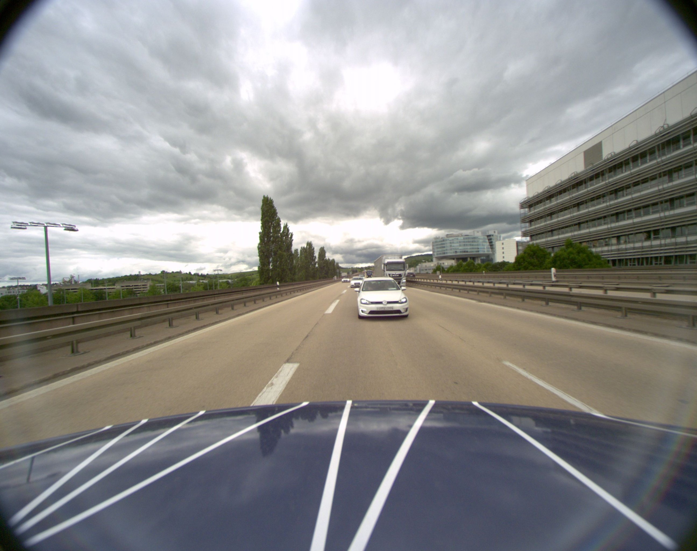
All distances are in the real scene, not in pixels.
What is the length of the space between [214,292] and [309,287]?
60.0 ft

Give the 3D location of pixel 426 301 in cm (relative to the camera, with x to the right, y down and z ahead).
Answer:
(466, 138, 1478)

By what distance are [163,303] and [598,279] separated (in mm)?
33313

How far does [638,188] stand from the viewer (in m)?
47.1

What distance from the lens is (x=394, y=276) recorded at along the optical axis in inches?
1146

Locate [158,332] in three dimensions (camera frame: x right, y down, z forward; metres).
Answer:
(-6.13, 1.74, 7.86)

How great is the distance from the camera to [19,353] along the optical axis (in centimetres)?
410

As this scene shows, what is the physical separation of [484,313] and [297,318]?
297 inches

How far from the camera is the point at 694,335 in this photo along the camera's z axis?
206 inches

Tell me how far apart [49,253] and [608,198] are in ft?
262

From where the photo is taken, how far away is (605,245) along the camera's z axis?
154ft

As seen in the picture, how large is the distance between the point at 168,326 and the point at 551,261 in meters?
46.2

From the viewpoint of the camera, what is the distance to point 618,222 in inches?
1780

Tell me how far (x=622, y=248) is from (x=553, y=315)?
55133 millimetres

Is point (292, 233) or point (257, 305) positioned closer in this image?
point (257, 305)

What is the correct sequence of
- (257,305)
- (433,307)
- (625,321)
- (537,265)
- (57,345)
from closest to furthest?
(57,345) → (625,321) → (433,307) → (257,305) → (537,265)

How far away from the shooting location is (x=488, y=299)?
43.7ft

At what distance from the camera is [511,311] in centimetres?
1008

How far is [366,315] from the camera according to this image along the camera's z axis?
1027 centimetres

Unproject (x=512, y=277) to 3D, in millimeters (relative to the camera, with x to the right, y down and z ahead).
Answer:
(23901, -69, 35869)

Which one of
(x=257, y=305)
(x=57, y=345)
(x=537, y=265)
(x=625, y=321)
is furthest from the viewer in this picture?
(x=537, y=265)

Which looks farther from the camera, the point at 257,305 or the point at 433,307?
the point at 257,305

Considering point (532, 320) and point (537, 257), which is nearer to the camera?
point (532, 320)
